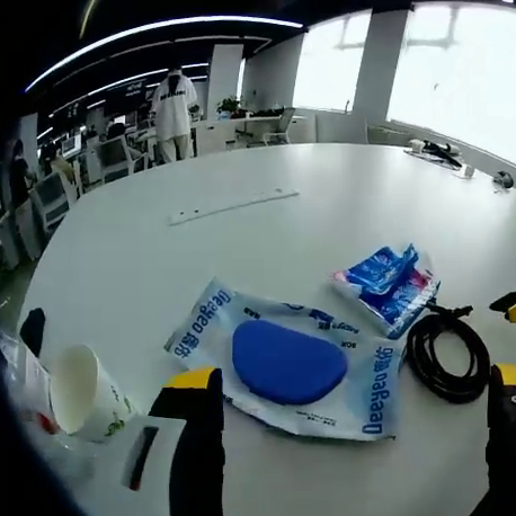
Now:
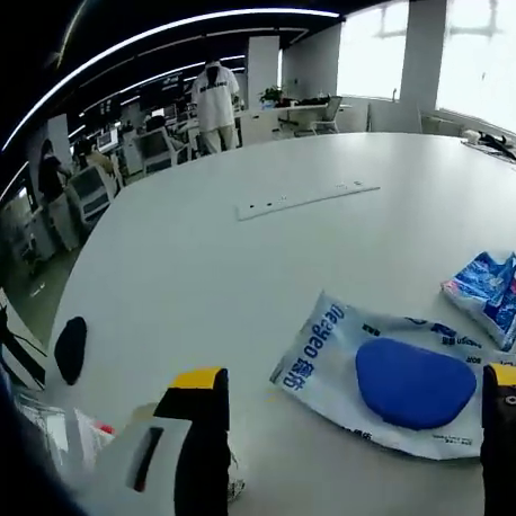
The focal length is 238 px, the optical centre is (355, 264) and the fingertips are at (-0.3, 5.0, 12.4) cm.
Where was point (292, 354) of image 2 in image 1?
[182, 328]
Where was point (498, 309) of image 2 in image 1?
[385, 297]
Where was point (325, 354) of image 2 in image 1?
[209, 330]
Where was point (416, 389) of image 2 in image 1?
[282, 365]
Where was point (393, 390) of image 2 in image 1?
[264, 365]
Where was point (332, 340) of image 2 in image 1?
[216, 319]
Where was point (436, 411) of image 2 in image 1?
[302, 389]
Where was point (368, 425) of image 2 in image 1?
[234, 391]
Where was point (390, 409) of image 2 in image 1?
[256, 381]
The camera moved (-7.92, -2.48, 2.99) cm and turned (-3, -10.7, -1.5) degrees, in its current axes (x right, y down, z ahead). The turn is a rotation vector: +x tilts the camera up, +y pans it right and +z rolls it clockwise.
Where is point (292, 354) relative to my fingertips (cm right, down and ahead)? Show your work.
In image 1: (182, 328)
Lens distortion: too large to triangulate
Estimated depth ≈ 17.9 cm
Right of the camera ≈ -5.1 cm
Down from the camera ≈ 7.3 cm
From the fingertips = (right, down, depth) - fingertips = (-5.1, 7.3, 17.9) - (-0.3, 5.0, 12.4) = (-4.8, 2.3, 5.5) cm
Between the fingers? no
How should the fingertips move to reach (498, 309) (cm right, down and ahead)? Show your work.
In image 1: (385, 297)
Lens distortion: too large to triangulate
Estimated depth ≈ 23.5 cm
Right of the camera ≈ 16.5 cm
Down from the camera ≈ 5.2 cm
From the fingertips = (right, down, depth) - fingertips = (16.5, 5.2, 23.5) - (-0.3, 5.0, 12.4) = (16.8, 0.2, 11.1) cm
Between the fingers? no
